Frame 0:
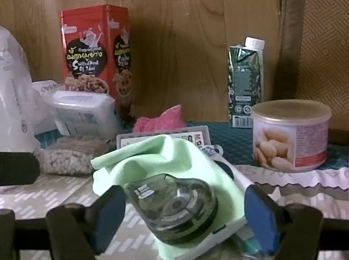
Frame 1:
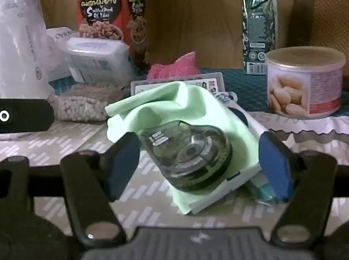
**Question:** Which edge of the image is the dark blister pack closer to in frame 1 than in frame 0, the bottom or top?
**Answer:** Top.

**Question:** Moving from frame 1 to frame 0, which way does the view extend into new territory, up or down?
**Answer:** Up.

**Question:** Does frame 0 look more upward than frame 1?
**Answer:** Yes.

